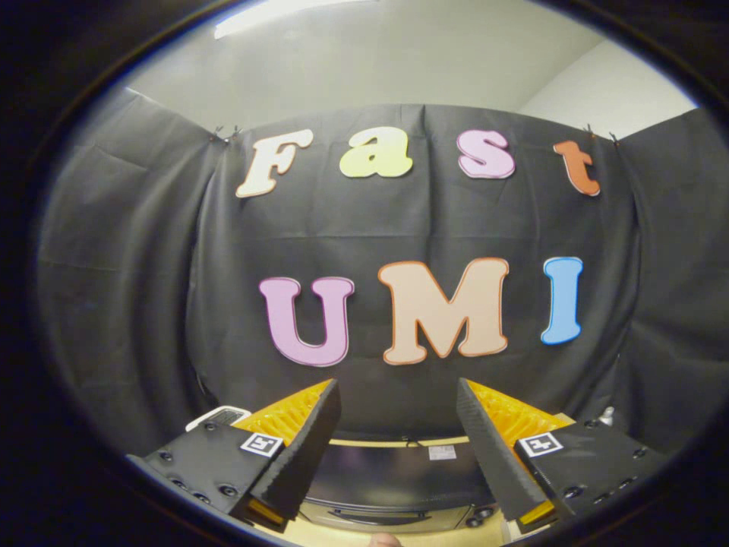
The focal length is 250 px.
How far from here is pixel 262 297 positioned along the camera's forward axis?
0.694m

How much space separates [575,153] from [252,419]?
116.7 centimetres

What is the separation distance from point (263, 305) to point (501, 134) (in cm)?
100.1

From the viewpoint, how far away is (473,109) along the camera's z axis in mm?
655

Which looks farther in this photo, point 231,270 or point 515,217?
point 231,270

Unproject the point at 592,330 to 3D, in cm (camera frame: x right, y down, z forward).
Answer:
(75.0, 21.4, 54.7)

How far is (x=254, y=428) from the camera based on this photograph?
0.077 meters

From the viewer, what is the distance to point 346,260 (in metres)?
0.658

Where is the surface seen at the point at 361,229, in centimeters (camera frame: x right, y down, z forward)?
(-0.9, -13.4, 66.2)

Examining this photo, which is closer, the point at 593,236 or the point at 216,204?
the point at 593,236

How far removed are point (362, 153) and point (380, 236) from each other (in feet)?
1.055

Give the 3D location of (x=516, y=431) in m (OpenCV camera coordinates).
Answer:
(0.057, 0.072, 0.065)

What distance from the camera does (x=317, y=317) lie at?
66.2 centimetres

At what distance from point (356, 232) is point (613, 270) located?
2.908ft

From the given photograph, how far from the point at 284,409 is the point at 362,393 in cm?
62.1

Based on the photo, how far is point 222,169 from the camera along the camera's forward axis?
0.767 meters

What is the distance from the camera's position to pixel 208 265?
2.407ft

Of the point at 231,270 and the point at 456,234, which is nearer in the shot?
the point at 456,234

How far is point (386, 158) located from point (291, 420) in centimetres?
75.8

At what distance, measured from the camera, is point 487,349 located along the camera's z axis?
0.601 meters

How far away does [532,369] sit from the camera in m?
0.578
